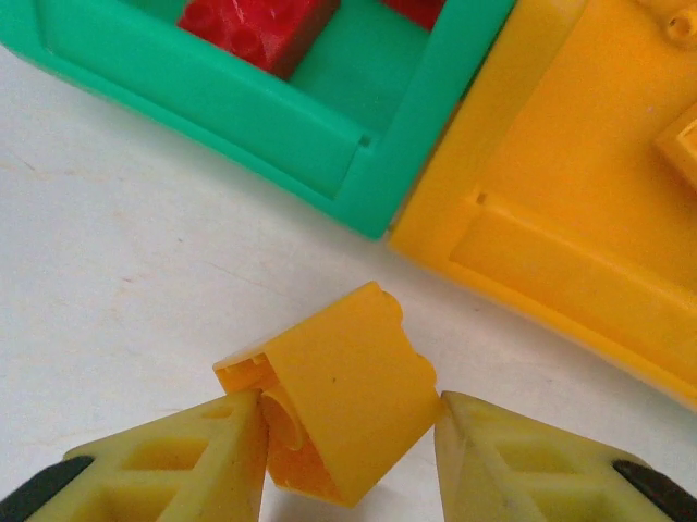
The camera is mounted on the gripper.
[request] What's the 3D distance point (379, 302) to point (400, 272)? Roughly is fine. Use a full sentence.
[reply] Point (400, 272) lies at a distance from point (379, 302) of about 58mm.
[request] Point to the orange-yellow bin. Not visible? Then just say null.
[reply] (566, 250)
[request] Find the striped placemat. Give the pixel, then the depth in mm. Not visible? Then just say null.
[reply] null
